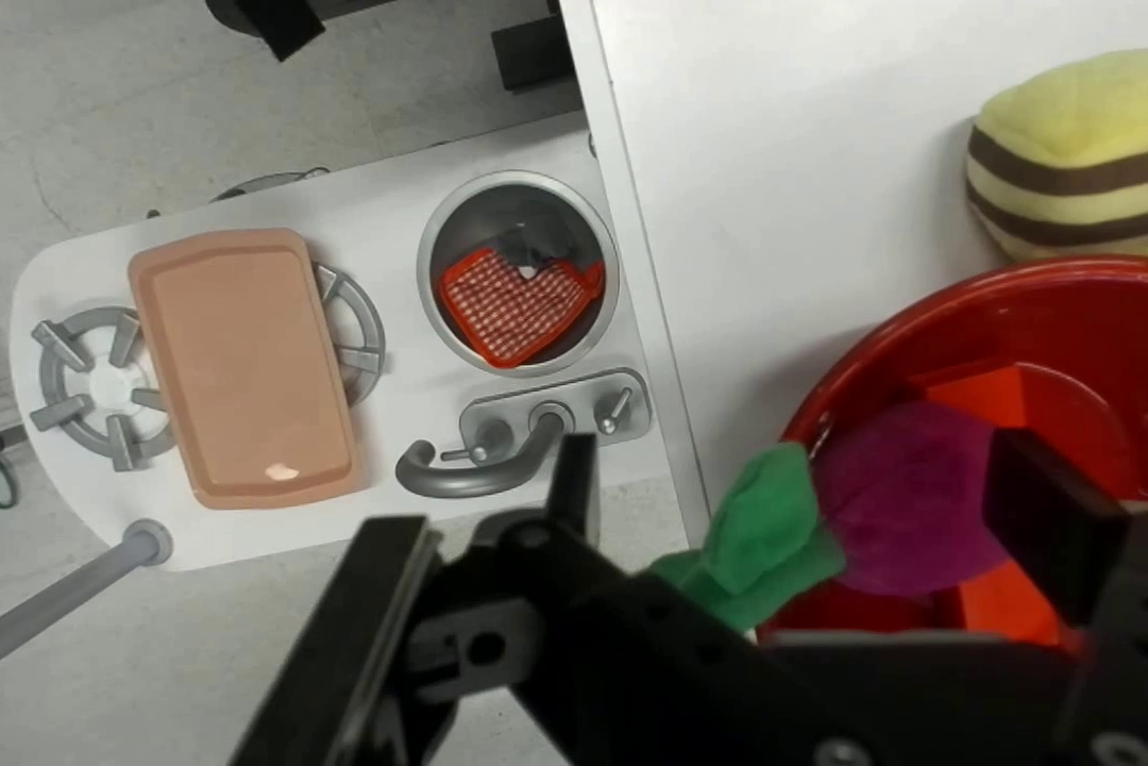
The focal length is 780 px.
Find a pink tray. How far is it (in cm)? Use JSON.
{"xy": [243, 371], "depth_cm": 62.8}
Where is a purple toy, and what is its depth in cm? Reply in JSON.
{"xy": [897, 500], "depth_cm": 18.2}
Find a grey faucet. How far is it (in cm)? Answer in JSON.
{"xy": [479, 469], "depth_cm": 50.2}
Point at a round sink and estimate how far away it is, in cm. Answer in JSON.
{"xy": [432, 276], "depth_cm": 62.4}
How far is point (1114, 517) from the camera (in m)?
0.126
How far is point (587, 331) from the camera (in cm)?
62.8
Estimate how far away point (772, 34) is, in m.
0.220
